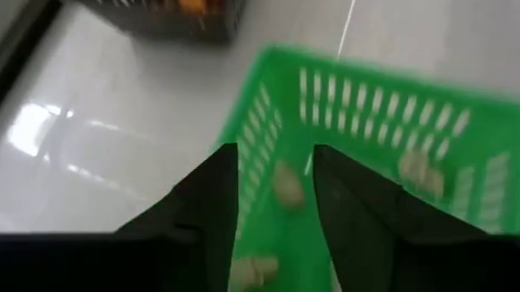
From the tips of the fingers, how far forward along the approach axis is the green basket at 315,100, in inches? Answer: 3 inches.
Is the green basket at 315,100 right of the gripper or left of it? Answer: Right.
